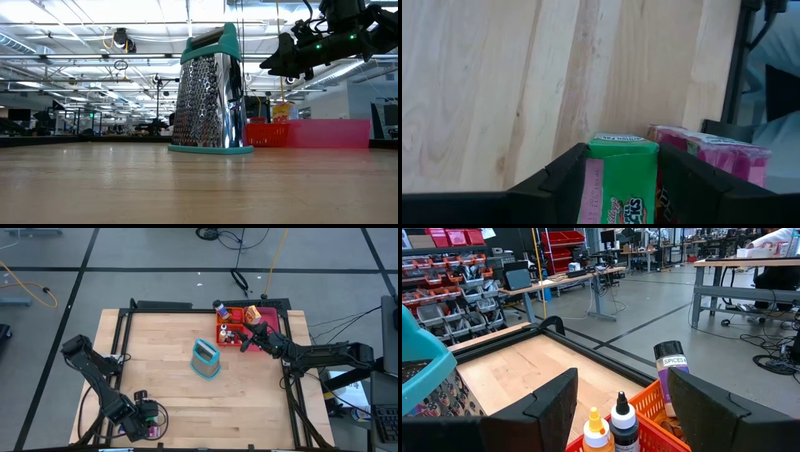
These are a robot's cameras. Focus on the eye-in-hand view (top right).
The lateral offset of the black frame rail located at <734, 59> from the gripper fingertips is 14.6 centimeters right.
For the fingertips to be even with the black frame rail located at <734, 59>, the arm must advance 14.8 centimeters.
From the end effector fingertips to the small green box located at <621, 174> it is 1.3 centimeters.
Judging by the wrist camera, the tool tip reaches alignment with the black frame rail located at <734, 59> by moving up.
